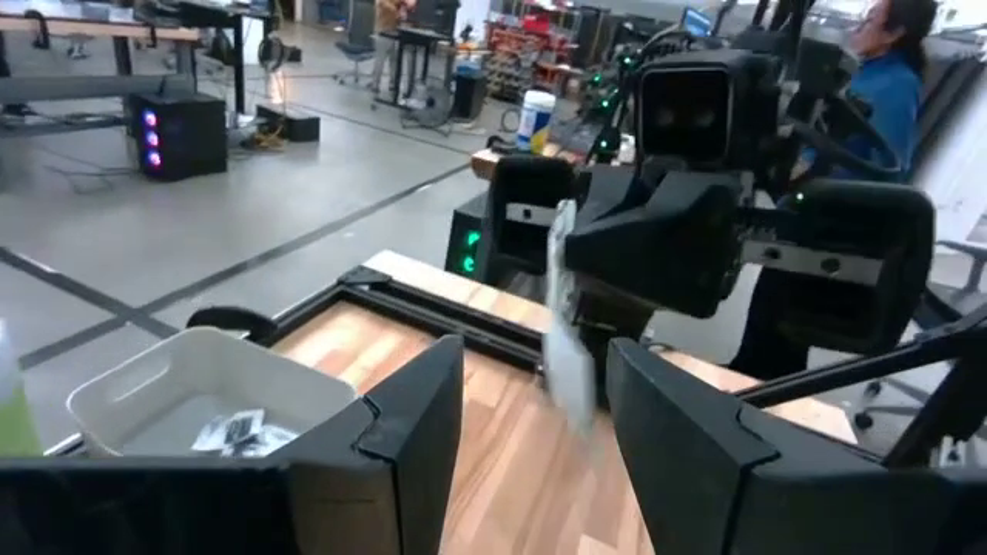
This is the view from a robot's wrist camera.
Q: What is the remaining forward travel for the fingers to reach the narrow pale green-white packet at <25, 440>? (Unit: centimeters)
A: 12.7 centimeters
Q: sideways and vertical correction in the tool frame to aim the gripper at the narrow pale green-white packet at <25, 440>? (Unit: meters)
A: left: 0.268 meters, then down: 0.119 meters
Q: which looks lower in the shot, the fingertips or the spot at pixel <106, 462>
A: the spot at pixel <106, 462>
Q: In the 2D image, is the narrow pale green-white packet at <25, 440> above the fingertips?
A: no
